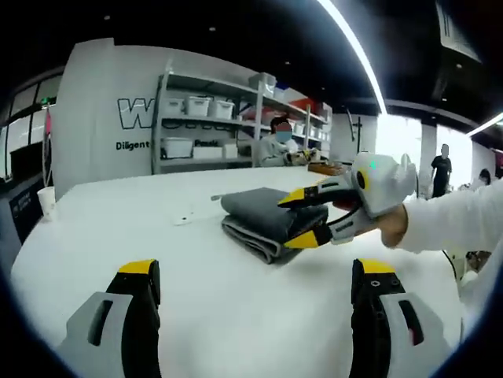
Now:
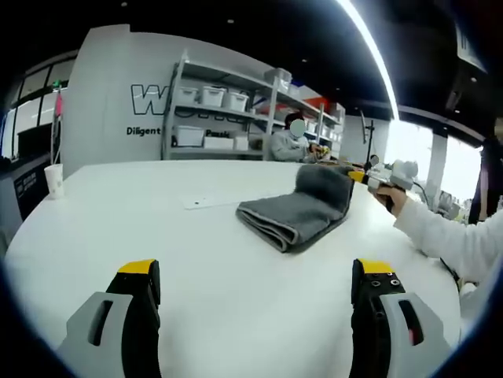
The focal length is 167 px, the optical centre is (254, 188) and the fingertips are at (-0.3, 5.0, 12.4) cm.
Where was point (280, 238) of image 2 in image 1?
[264, 250]
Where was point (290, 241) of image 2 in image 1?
[273, 253]
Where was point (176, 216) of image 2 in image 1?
[164, 233]
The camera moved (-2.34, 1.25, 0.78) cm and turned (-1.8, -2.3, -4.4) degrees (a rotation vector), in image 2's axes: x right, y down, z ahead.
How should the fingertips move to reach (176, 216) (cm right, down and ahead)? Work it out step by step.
Match in image 1: (164, 233)
Lens distortion: too large to triangulate
Depth ≈ 28.7 cm
Right of the camera ≈ -14.7 cm
Down from the camera ≈ 5.3 cm
From the fingertips = (right, down, depth) - fingertips = (-14.7, 5.3, 28.7) - (-0.3, 5.0, 12.4) = (-14.4, 0.3, 16.3) cm
Between the fingers? no
